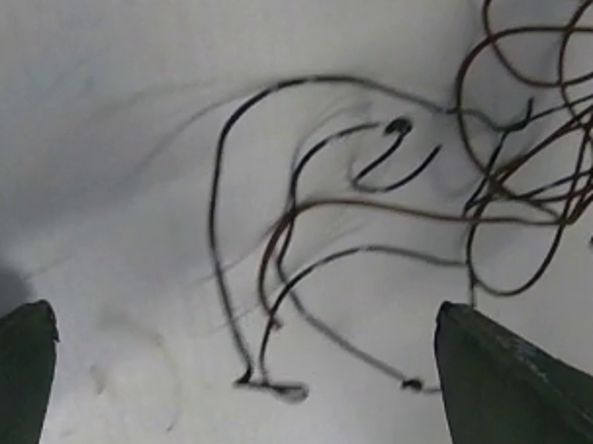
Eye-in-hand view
farther from camera (point column 239, row 212 vs point column 8, row 133): Point column 239, row 212.
further back: point column 274, row 296 or point column 169, row 251: Point column 274, row 296.
point column 359, row 24/point column 212, row 71 closer to camera: Point column 212, row 71.
